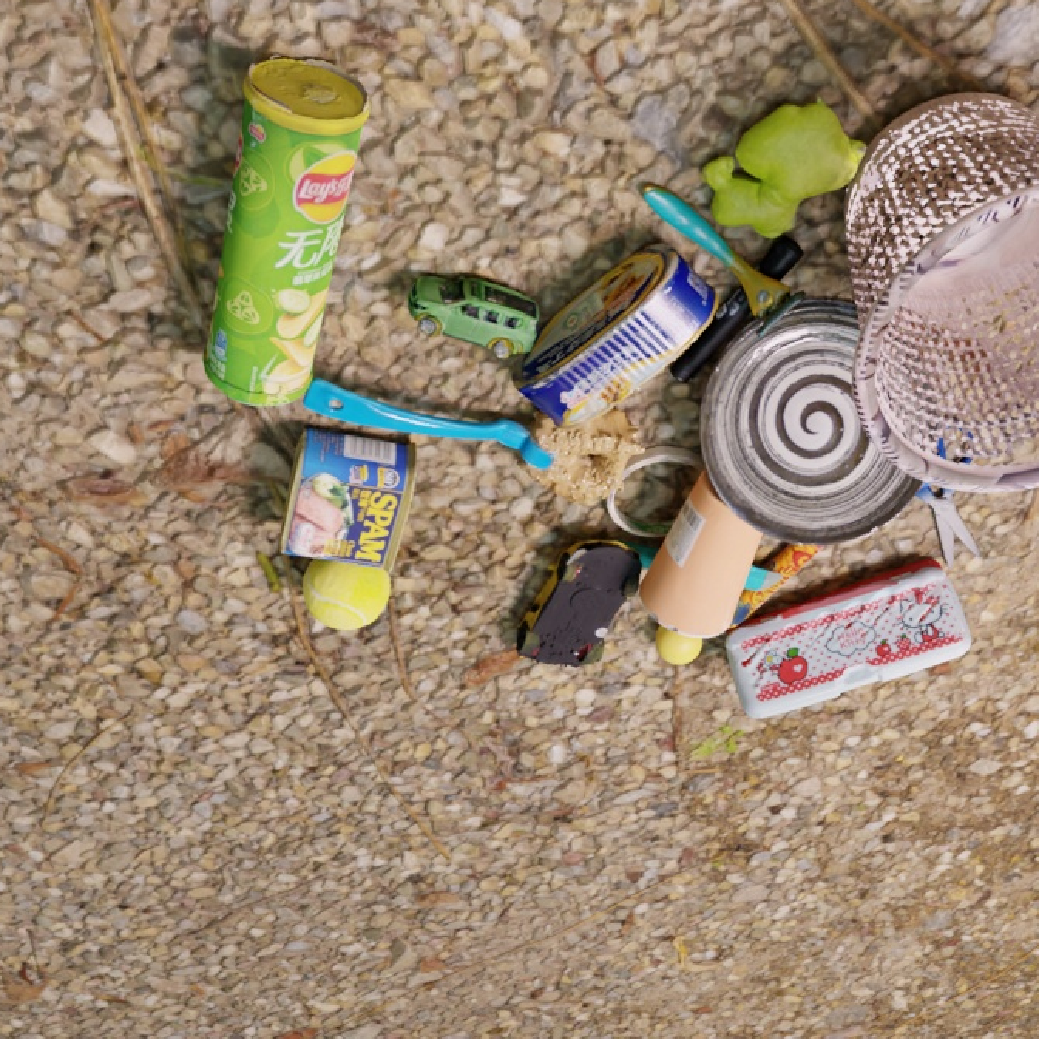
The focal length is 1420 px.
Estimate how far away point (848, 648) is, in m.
1.159
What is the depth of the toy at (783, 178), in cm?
91.9
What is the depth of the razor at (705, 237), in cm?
95.1
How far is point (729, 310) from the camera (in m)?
0.989
